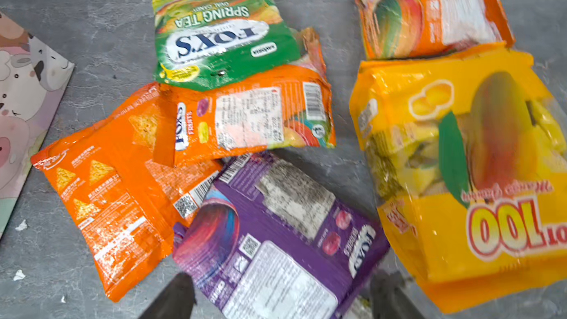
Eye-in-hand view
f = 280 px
- Reading this image like a line of English text, which would you reach first, the yellow packet near <501, 219> or the purple packet near <281, 253>?
- the purple packet
- If a depth map placed the yellow packet near <501, 219> at the distance where the green packet near <223, 36> really is, would the mapped distance for the yellow packet near <501, 219> be too low or too high?
- too high
- Suppose the purple packet near <281, 253> gets packed so it sits right over the yellow packet near <501, 219>. In the photo, does the purple packet near <281, 253> move left or right?
- right
- Flicking between left and right images of a stereo camera here, which would appear to jump less: the yellow packet near <501, 219> or the green packet near <223, 36>?
- the green packet
- Which of the green packet near <223, 36> or the orange fruit-candy packet near <428, 2> would a right-to-left scan of the image pass over second?
- the green packet
- Turn this picture upside down. Is the orange fruit-candy packet near <428, 2> then on the right or left of the green packet near <223, 36>?
- left
